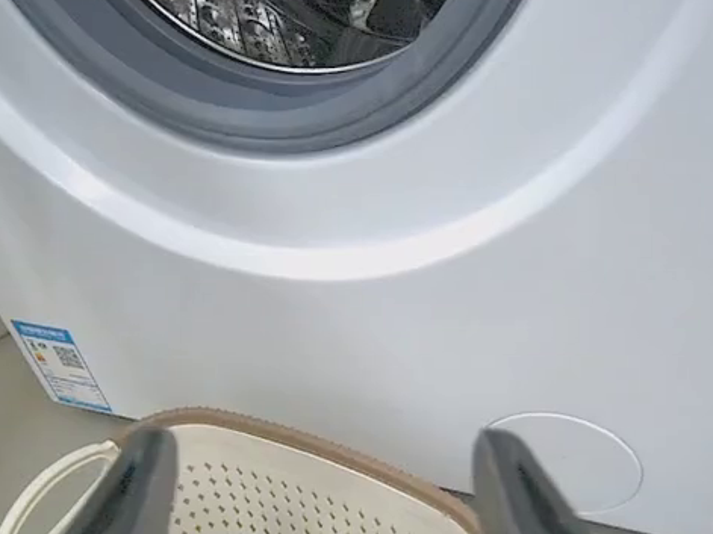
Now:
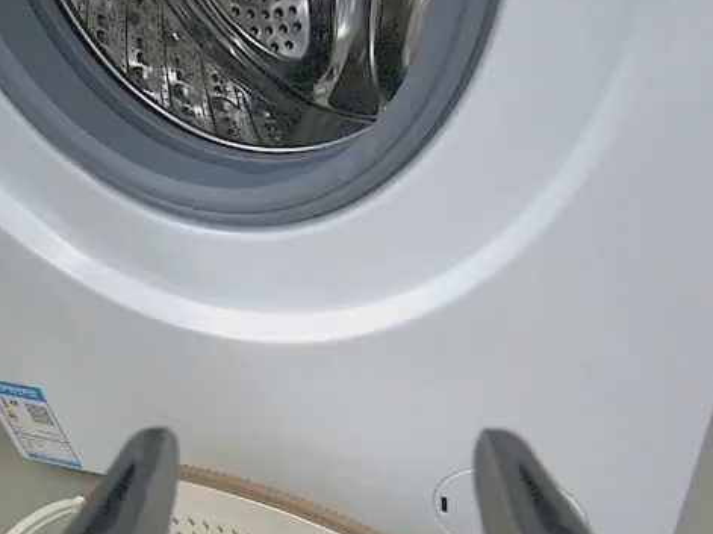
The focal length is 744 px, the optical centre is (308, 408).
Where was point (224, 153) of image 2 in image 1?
[256, 75]
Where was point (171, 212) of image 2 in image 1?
[201, 139]
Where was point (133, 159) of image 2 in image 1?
[160, 82]
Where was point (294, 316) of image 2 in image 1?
[332, 252]
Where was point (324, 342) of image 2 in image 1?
[364, 279]
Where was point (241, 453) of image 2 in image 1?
[275, 397]
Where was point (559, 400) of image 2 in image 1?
[618, 340]
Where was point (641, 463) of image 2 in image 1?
[704, 409]
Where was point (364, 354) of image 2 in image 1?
[406, 292]
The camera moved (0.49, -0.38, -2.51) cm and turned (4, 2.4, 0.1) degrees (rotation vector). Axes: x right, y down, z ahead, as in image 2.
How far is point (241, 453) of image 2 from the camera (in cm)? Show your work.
Match in image 1: (275, 397)
Lens distortion: small
With the camera's turn undone = (275, 397) rotated by (-4, -2.4, -0.1) degrees = (244, 449)
Shift in y = 449 - 453 = -4 px, too small to triangulate
Depth by eye ~ 61.9 cm
